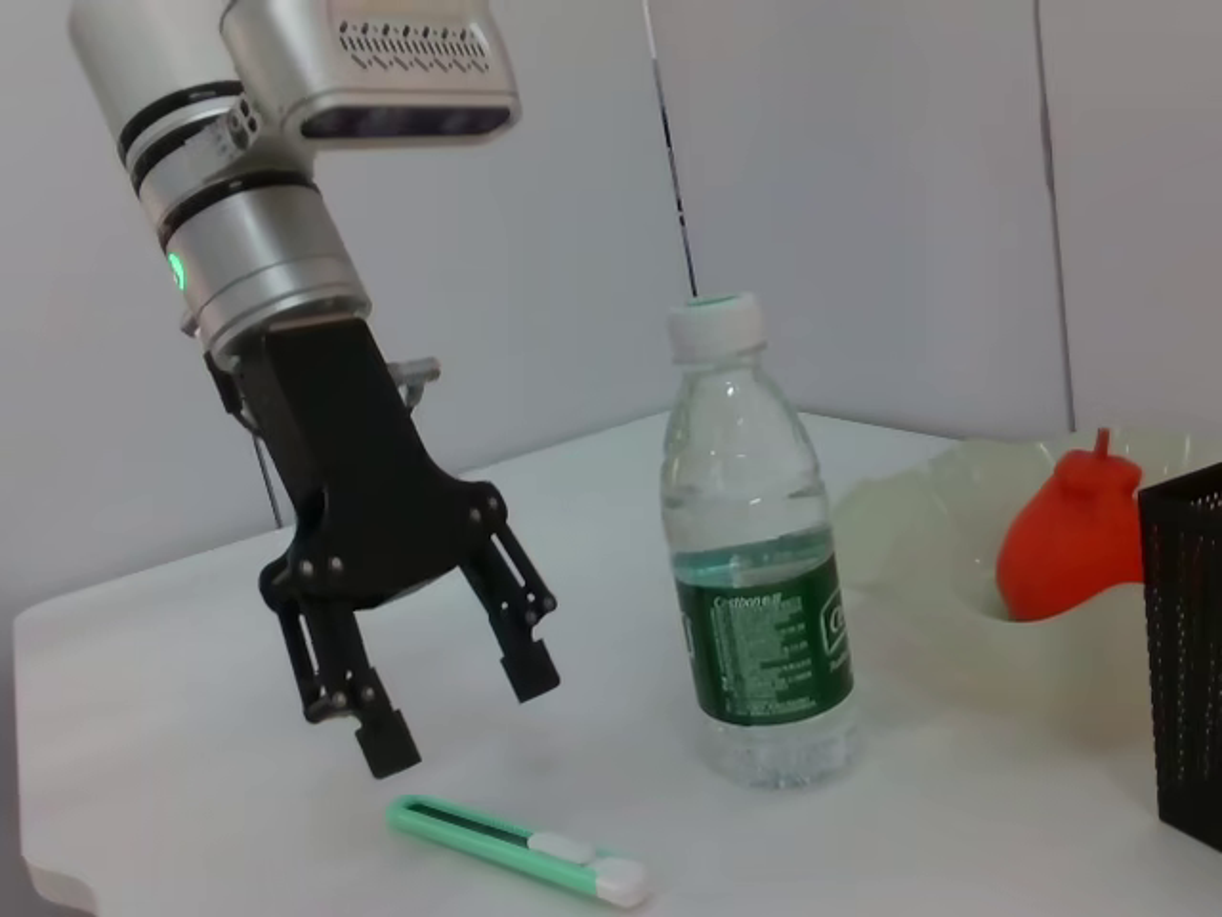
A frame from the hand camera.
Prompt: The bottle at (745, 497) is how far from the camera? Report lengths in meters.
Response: 0.395

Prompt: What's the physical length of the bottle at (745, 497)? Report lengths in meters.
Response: 0.176

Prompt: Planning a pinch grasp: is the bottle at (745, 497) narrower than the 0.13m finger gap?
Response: yes

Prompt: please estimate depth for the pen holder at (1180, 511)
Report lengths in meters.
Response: 0.325

